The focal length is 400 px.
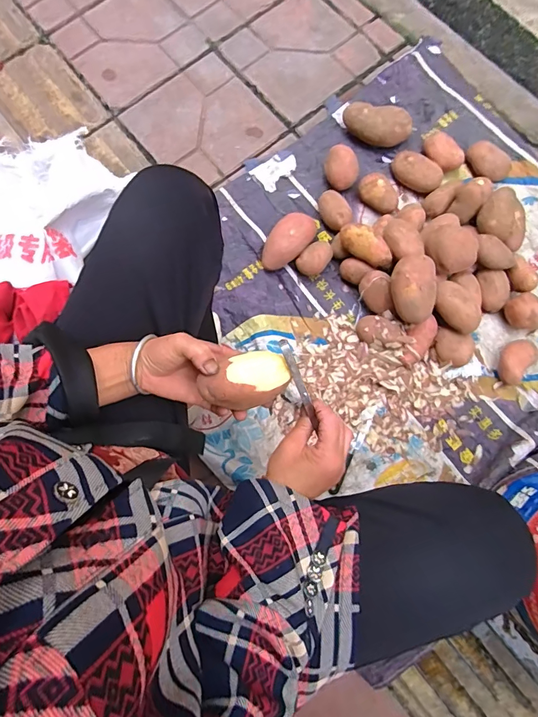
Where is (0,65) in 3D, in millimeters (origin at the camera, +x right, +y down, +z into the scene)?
(-644, -703, 953)

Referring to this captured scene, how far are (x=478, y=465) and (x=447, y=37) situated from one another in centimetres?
98.9

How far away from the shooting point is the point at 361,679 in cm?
71.3

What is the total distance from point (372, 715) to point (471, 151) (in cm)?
111.3

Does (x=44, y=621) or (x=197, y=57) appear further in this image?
(x=197, y=57)

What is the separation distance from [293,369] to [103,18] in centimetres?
111.9

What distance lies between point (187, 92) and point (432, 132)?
1.901ft

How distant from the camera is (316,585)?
15.26 inches

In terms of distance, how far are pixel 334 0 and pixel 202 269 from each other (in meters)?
0.963

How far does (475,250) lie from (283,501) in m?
0.621

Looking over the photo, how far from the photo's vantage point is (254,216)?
89.6cm

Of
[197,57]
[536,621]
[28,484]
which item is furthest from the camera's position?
[197,57]

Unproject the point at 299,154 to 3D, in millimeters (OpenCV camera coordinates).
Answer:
(70, -467, 908)

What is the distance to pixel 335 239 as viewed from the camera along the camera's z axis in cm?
84.3

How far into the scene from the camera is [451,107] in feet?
3.004

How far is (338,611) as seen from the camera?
0.383 meters

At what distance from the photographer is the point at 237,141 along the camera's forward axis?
3.035 feet

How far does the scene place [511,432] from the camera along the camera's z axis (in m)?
0.771

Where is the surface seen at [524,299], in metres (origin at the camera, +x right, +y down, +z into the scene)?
(0.502, -0.116, 0.781)

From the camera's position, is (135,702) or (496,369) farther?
(496,369)

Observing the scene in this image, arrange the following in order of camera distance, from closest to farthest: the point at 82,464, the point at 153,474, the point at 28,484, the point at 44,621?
the point at 44,621, the point at 28,484, the point at 82,464, the point at 153,474

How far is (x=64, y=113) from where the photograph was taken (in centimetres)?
96.0

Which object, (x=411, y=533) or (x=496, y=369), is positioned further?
(x=496, y=369)
